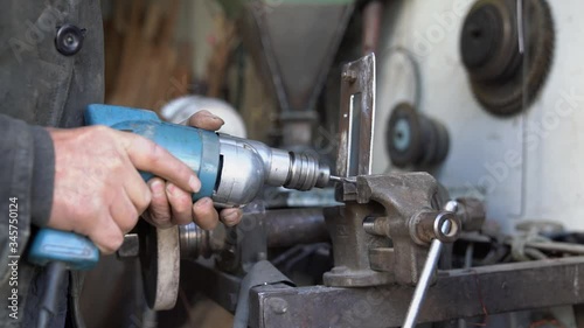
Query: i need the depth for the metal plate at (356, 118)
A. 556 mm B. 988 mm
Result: B
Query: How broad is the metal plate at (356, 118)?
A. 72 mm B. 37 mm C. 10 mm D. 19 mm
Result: B
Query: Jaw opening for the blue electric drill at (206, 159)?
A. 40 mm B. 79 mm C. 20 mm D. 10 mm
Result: B
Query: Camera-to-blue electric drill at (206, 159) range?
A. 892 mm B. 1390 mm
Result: A
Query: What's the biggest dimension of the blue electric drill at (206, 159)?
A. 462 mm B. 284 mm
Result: B
